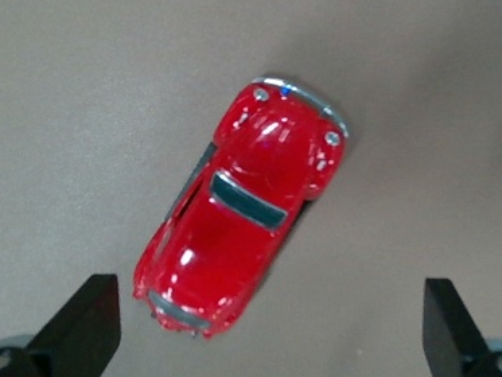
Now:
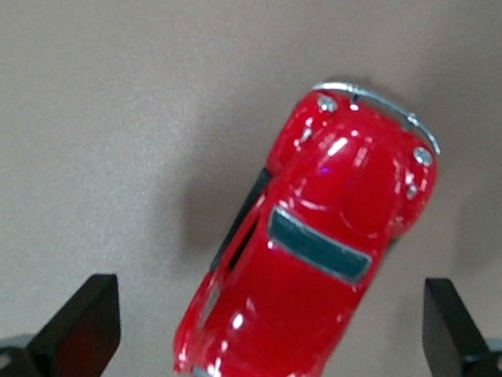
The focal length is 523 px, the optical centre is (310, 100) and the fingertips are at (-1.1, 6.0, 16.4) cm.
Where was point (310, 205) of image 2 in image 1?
[243, 172]
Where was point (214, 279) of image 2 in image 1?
[167, 226]
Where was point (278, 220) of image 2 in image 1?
[218, 182]
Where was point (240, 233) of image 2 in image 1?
[188, 192]
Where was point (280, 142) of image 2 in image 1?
[223, 122]
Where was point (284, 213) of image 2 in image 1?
[223, 177]
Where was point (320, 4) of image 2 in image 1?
[263, 14]
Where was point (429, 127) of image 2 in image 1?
[342, 116]
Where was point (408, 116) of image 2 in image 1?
[324, 107]
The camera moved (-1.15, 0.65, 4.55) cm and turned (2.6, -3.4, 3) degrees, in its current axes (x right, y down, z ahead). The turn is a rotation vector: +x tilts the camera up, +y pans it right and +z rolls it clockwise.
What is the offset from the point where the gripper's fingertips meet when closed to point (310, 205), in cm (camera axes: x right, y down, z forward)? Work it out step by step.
In image 1: (243, 172)
Lens distortion: small
Corrected for the turn = (243, 172) rotated by (-2.6, 3.4, -3) degrees = (278, 198)
Shift in x = 278 − 310 = -32 px
Pixels from centre = 278 − 310 = -32 px
Depth = (focal length × move right − pixels from centre × move ahead) / shift = (523 × (-1.15) − (-32) × 4.55) / (-32) = (-601.45 − (-145.6)) / (-32) = -455.85 / (-32) = 14.2 cm
Right of the camera = (x − centre x) × depth / focal length = (310 − 310) × 14.2 / 523 = 0.0 cm
Down from the camera = (y − centre y) × depth / focal length = (205 − 100) × 14.2 / 523 = 2.9 cm
Offset = (right, down, depth) − fingertips = (0.0, 2.9, 14.2) − (-1.1, 6.0, 16.4) = (1.1, -3.1, -2.2) cm
Would closing now pinch that exact spot? no
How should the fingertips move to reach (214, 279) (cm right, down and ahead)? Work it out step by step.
In image 1: (167, 226)
Lens distortion: small
Corrected for the turn = (167, 226) rotated by (-2.6, 3.4, -3) degrees = (206, 256)
Shift in y = 256 − 279 = -23 px
Pixels from centre = 256 − 100 = 156 px
Depth = (focal length × move down − pixels from centre × move ahead) / shift = (523 × 0.65 − 156 × 4.55) / (-23) = (339.95 − 709.8) / (-23) = -369.85 / (-23) = 16.1 cm
Right of the camera = (x − centre x) × depth / focal length = (214 − 310) × 16.1 / 523 = -3.0 cm
Down from the camera = (y − centre y) × depth / focal length = (279 − 100) × 16.1 / 523 = 5.5 cm
Offset = (right, down, depth) − fingertips = (-3.0, 5.5, 16.1) − (-1.1, 6.0, 16.4) = (-1.9, -0.5, -0.3) cm
Would closing now pinch that exact spot? yes
